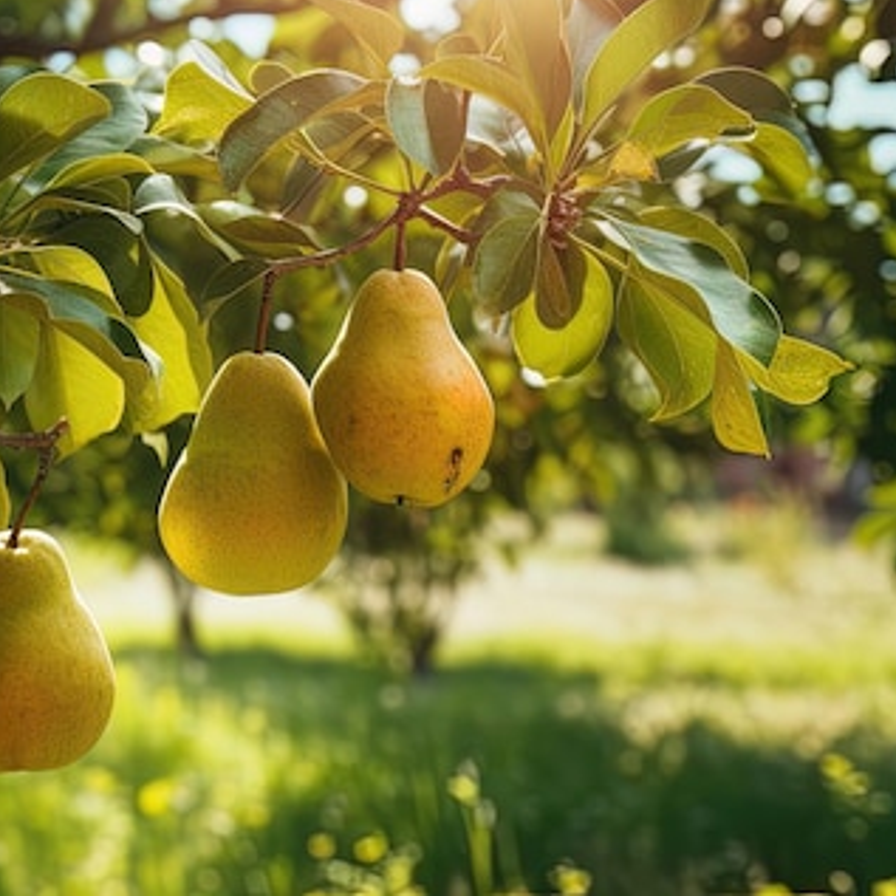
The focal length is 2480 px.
Input: At what distance from the camera does the yellow-green leaf @ (173, 349) appear in centimeters?
Output: Roughly 104cm
